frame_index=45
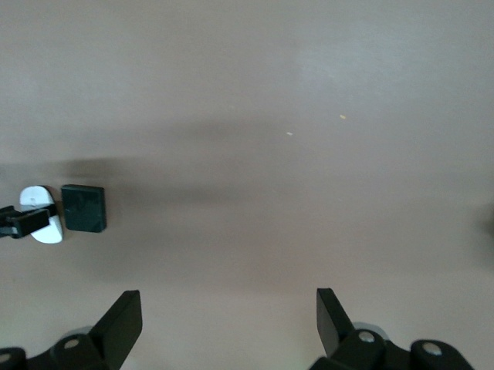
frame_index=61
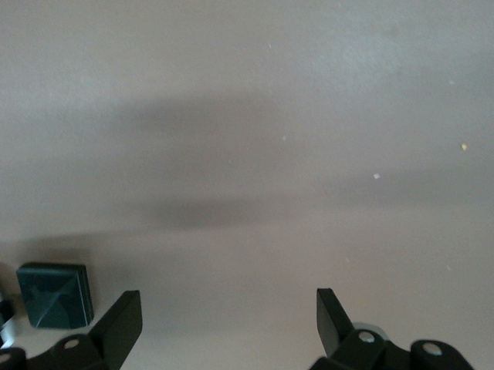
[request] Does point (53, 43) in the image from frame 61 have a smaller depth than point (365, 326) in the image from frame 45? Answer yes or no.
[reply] Yes.
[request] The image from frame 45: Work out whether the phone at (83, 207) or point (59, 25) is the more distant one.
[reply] The phone at (83, 207).
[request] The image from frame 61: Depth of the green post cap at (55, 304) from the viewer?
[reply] About 34.4 cm.
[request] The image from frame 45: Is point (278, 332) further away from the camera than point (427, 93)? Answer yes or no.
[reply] Yes.
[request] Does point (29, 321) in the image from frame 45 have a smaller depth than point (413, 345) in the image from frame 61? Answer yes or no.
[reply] No.
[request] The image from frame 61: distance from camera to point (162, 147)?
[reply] About 29.3 cm.
